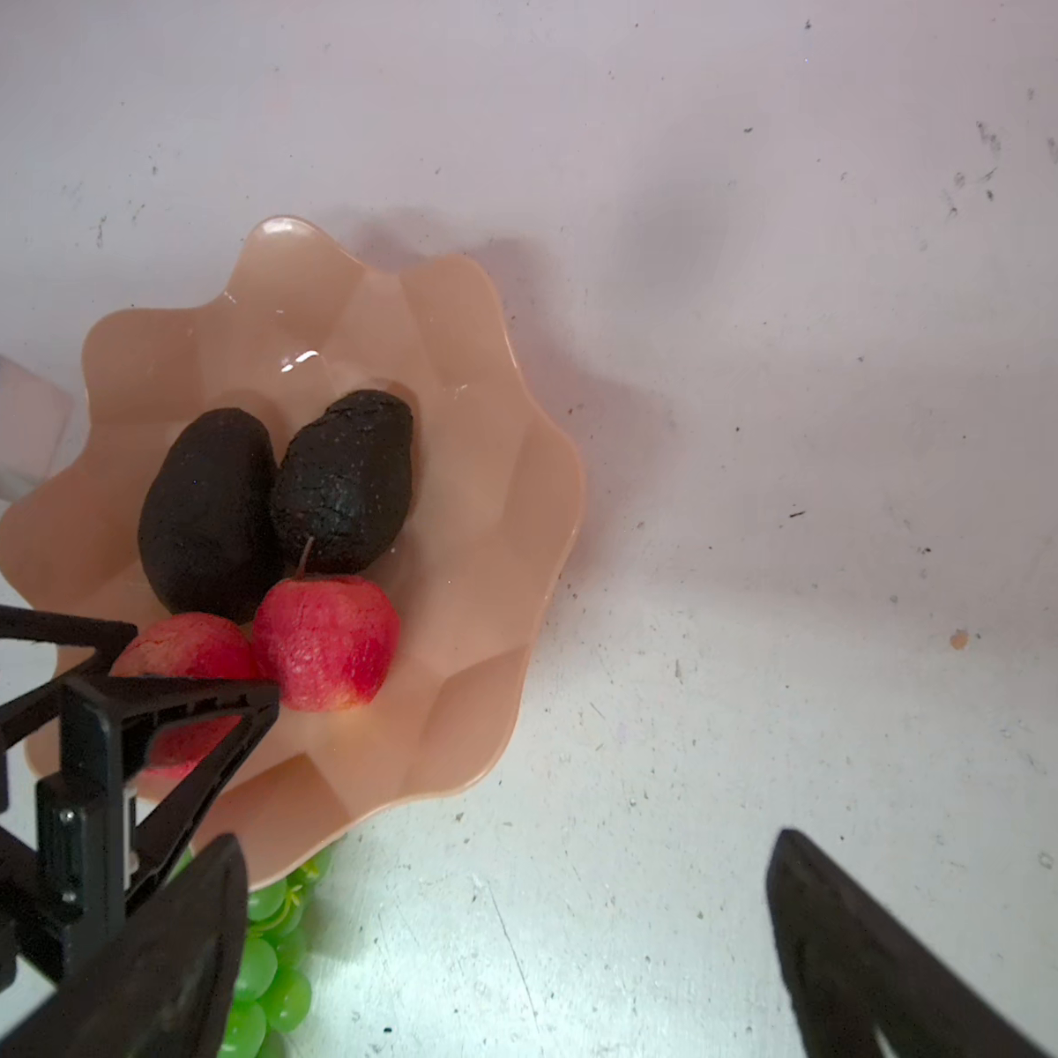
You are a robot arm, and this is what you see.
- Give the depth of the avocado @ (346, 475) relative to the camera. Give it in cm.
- 26 cm.
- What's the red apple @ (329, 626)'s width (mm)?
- 59 mm.
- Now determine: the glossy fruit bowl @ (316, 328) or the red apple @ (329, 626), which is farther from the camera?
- The glossy fruit bowl.
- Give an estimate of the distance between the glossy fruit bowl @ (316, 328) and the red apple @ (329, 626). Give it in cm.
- 15 cm.
